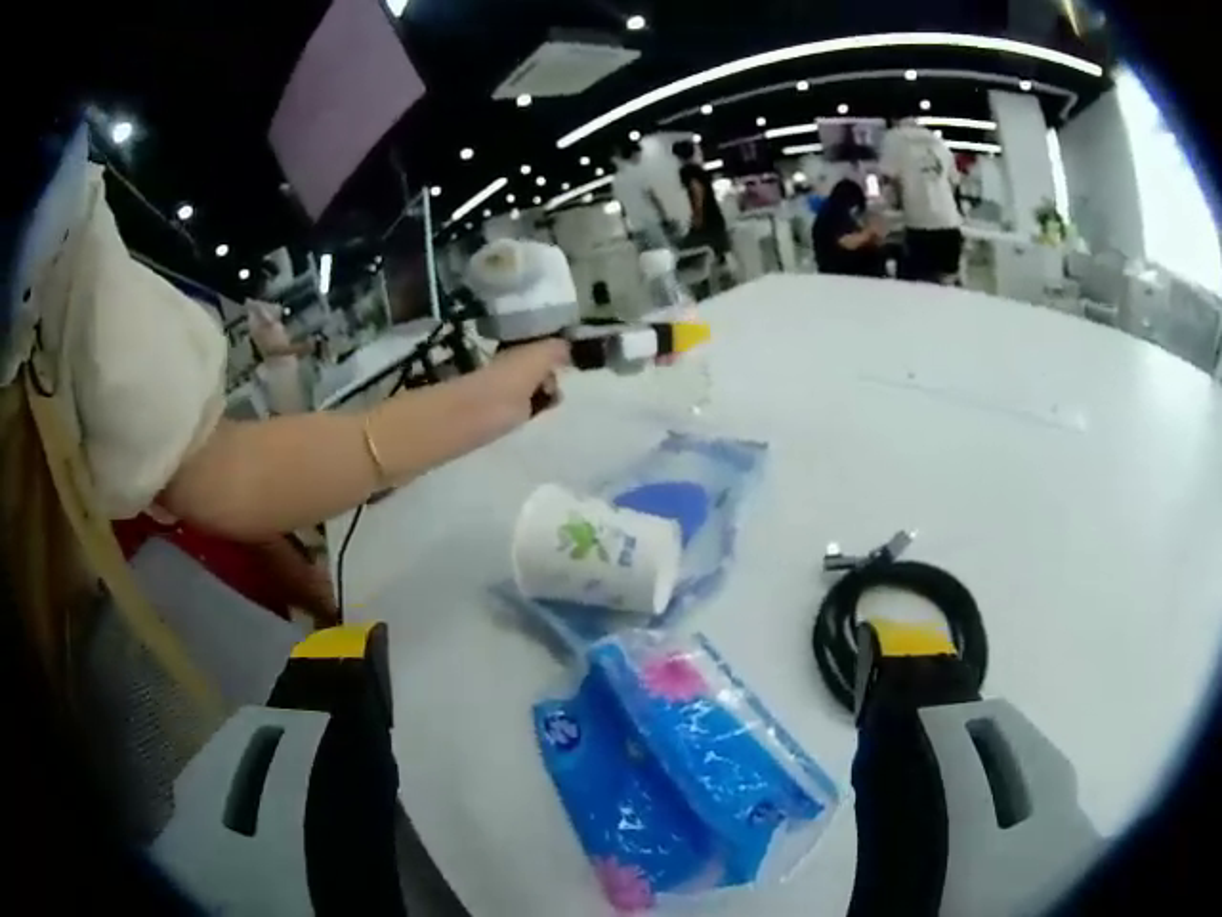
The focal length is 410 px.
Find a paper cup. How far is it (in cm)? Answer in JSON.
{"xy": [587, 553], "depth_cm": 20.1}
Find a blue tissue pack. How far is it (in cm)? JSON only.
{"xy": [690, 793], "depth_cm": 11.2}
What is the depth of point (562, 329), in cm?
28.8
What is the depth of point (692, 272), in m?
2.853
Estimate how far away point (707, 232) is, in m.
2.794
